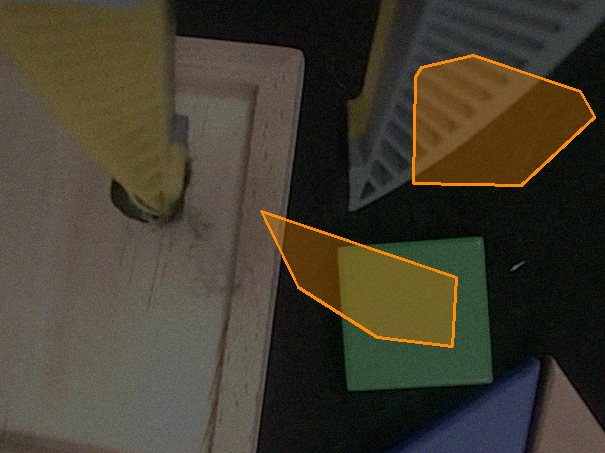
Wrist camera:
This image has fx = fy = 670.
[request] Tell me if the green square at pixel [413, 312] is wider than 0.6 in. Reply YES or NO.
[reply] YES.
